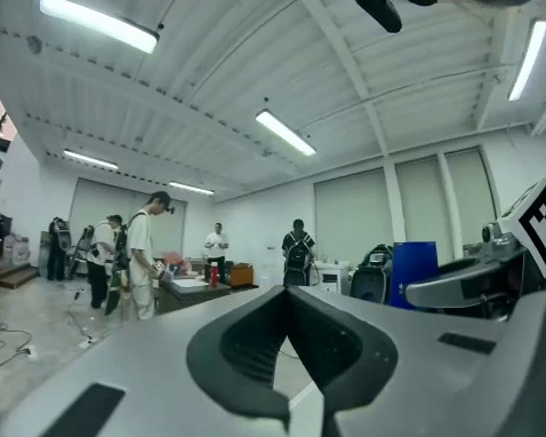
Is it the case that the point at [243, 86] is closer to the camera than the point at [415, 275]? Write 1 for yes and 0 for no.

0

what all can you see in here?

there are several people standing around, a cluttered table, ceiling lights, big windows with pale coverings, a blue panel, cables on the floor and a gripper up front.

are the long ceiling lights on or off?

switched on

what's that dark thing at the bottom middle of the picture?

it's the pair of black gripper jaws.

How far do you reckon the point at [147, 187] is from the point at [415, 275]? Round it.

572 centimeters

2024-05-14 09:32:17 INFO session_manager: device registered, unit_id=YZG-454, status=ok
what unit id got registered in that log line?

the unit id is YZG-454.

